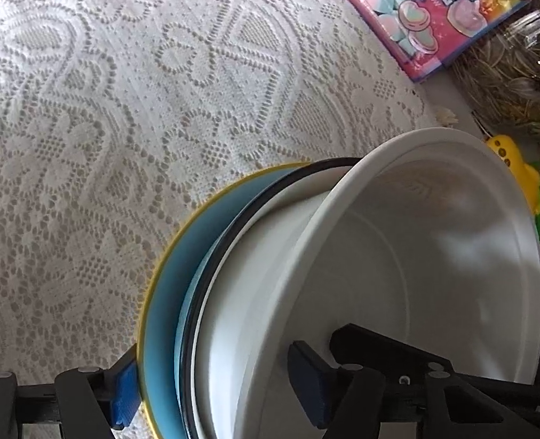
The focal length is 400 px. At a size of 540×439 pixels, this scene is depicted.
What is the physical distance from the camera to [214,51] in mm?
244

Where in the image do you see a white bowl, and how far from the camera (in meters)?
(420, 264), 0.158 meters

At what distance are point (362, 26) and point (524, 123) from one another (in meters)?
0.149

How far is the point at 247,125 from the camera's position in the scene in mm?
237

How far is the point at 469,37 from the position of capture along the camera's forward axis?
242 millimetres

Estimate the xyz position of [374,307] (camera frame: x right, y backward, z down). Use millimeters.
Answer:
(45, -162, 36)

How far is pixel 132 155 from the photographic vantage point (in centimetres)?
21.2

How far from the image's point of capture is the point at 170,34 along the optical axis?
0.778ft

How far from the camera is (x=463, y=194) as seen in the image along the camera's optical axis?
0.430 ft

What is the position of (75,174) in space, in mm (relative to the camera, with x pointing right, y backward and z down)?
(-105, -199, -26)

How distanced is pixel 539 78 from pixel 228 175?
23.4 centimetres

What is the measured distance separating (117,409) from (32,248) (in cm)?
13.1

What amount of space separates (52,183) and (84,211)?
25mm

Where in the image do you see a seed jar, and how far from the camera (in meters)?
(537, 77), 0.227 meters

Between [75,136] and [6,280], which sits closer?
[6,280]

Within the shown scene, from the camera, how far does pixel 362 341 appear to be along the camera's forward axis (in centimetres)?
14.6

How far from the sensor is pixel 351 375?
10.1 cm

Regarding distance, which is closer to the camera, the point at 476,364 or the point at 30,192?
the point at 476,364

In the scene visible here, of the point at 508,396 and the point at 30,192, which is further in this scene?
the point at 30,192

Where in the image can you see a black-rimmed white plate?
(212, 328)
